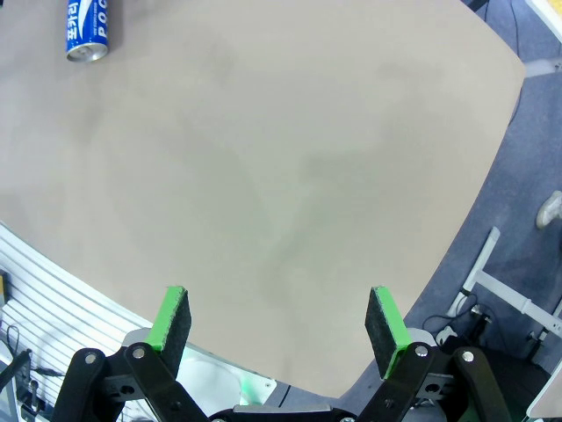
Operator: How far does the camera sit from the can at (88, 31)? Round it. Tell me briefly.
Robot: 26 centimeters from the camera.
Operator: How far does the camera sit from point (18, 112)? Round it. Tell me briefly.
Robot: 31 centimeters from the camera.
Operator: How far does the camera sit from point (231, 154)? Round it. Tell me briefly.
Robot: 34 centimeters from the camera.
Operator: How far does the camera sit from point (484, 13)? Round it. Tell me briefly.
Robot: 111 centimeters from the camera.
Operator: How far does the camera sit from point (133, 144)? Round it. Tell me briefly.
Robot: 33 centimeters from the camera.
